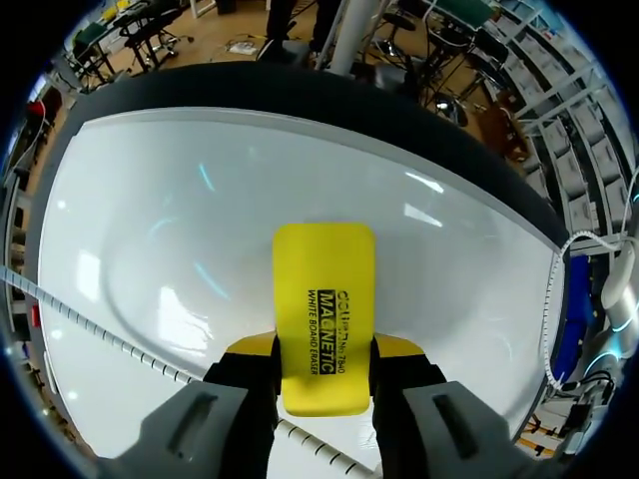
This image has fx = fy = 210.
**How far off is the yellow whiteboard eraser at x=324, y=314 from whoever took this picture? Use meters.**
It's roughly 0.088 meters from the lens.

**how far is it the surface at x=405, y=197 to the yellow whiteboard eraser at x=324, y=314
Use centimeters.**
I'd say 10.6 centimeters.

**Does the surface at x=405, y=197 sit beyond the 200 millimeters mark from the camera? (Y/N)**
N.

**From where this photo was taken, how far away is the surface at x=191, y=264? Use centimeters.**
Roughly 11.5 centimeters from the viewpoint.

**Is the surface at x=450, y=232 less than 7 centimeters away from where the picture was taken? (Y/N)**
N.

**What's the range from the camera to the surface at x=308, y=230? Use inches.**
Roughly 3.7 inches from the viewpoint.

